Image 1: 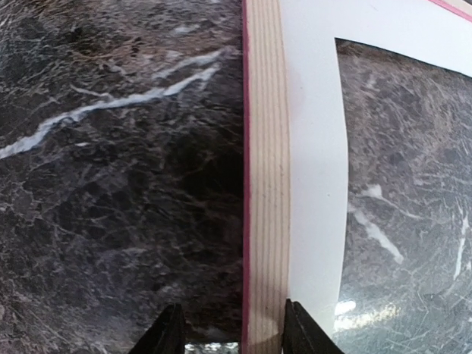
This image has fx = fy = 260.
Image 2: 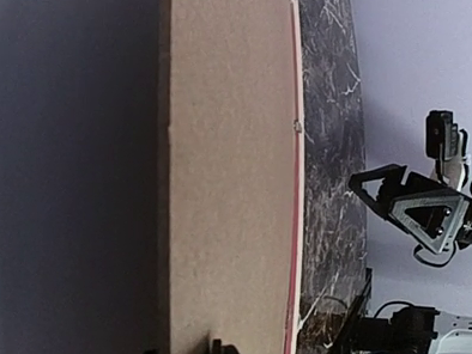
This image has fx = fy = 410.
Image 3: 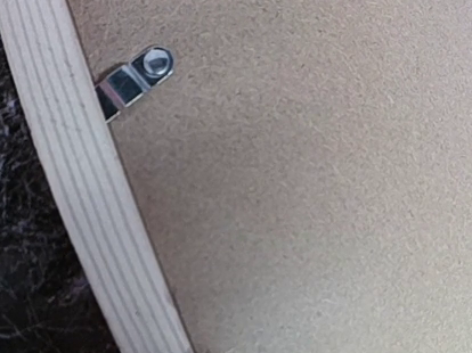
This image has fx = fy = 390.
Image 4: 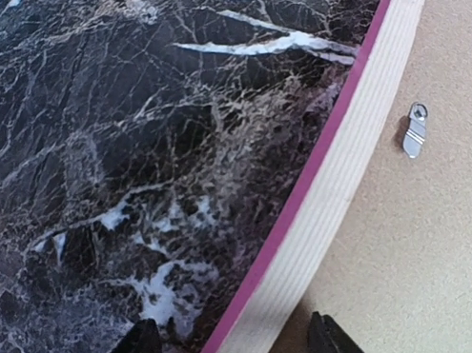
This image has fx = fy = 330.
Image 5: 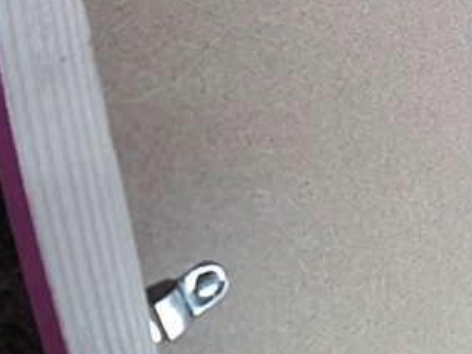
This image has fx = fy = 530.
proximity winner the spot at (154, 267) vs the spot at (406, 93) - The spot at (154, 267).
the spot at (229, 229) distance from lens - 4.0 inches.
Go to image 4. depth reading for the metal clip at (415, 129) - 4.2 inches.
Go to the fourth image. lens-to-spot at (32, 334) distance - 3.9 inches.
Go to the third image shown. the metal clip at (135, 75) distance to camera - 3.4 inches.
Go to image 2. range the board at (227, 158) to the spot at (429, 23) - 32.2 inches.
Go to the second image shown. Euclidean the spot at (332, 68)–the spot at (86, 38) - 17.9 inches.
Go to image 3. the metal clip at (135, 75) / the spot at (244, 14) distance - 1.3 inches.
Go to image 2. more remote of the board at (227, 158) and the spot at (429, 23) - The spot at (429, 23).
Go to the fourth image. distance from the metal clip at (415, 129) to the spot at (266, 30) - 2.7 inches.
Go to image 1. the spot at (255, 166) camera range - 4.0 inches.
